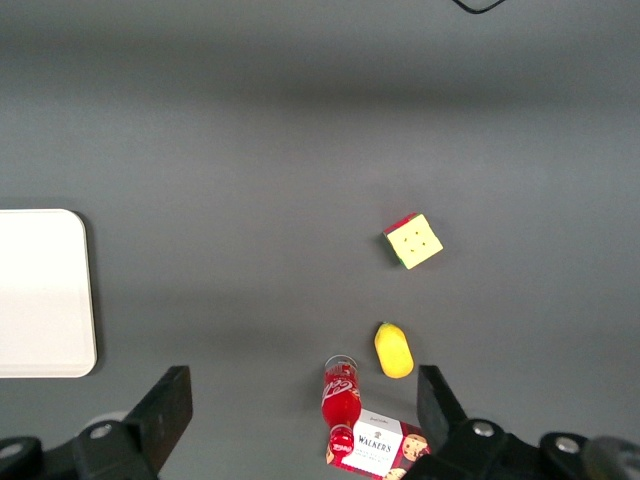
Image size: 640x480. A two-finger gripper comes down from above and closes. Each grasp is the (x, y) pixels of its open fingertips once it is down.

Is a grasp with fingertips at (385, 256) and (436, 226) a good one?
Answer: Yes

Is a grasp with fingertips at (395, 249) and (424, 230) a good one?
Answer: No

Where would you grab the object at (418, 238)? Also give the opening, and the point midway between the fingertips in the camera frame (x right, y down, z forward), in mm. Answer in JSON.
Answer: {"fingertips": [[387, 254], [432, 225]], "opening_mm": 77, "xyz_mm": [123, -1, 555]}

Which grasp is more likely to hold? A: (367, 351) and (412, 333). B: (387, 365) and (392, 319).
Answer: A

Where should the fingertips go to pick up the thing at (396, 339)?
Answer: [[370, 354], [412, 341]]

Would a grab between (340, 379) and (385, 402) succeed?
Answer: No

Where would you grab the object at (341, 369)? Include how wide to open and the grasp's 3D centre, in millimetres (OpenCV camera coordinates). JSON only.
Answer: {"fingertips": [[317, 415], [365, 451]], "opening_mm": 74, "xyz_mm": [20, 232, 461]}

